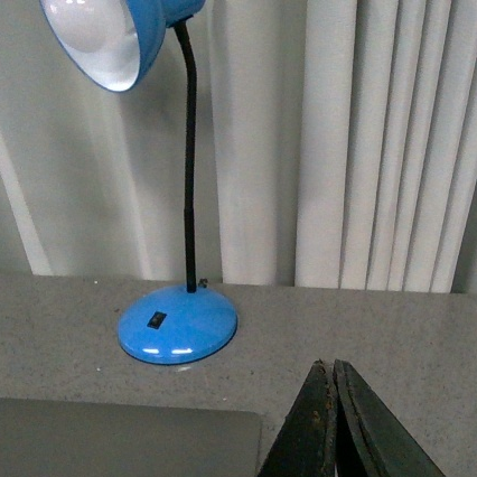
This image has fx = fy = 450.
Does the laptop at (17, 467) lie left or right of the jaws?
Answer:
I'd say left.
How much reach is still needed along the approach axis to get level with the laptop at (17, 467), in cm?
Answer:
Looks like 15.7 cm.
